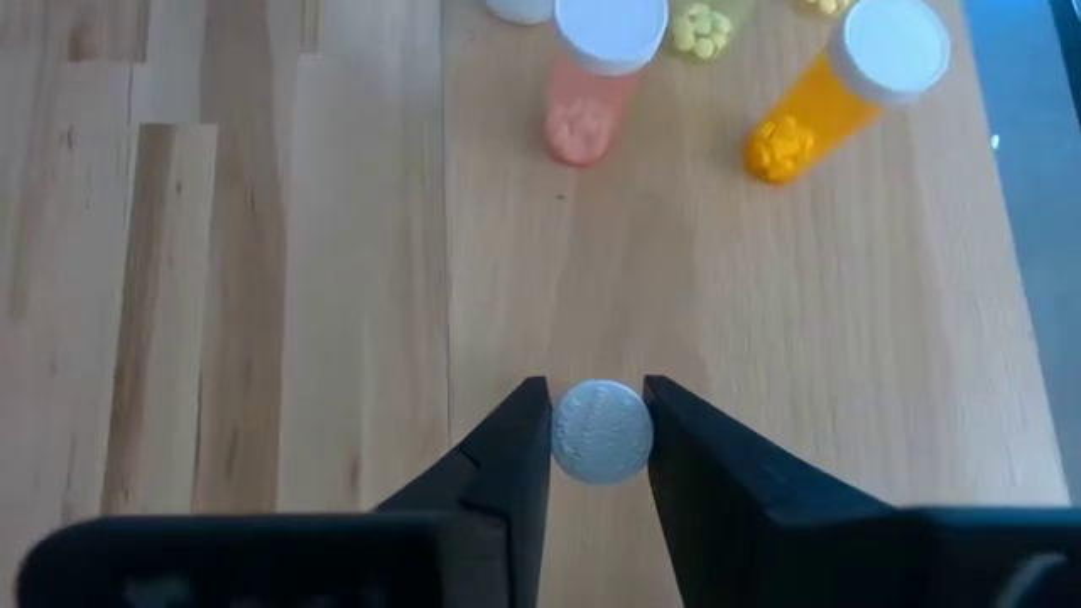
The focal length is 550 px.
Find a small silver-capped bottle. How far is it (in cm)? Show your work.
Location: (603, 433)
Edge pixels: (602, 380), (602, 485)
Size in the image = 485 - 380 = 105 px
Real size ~ 1.8 cm
Distance from the camera = focal length * real size / size in the image = 550 * 1.8 / 105 = 9.4 cm
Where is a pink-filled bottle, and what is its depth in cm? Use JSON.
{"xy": [595, 76], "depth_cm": 13.1}
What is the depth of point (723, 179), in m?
0.189
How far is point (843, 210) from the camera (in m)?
0.191
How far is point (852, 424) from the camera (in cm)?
17.7
